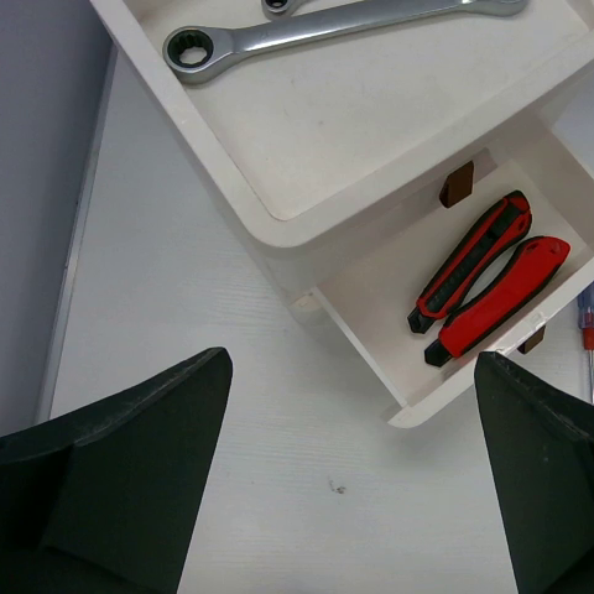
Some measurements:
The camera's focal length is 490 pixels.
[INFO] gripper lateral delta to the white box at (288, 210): 41mm left
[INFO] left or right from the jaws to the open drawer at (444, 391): Right
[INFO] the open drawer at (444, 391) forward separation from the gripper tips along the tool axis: 91mm
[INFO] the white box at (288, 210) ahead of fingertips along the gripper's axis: 131mm
